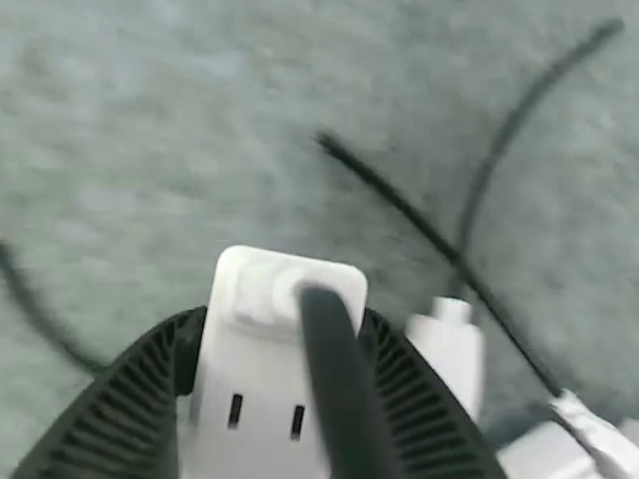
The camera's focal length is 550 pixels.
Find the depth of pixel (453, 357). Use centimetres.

Around 18.9 centimetres.

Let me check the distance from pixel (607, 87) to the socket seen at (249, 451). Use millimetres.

Around 191 millimetres.

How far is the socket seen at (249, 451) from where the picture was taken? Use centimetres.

Around 11.1 centimetres.

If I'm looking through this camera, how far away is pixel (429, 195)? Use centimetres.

Around 20.5 centimetres.

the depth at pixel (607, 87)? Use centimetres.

Around 21.5 centimetres.

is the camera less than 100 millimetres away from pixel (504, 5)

No.

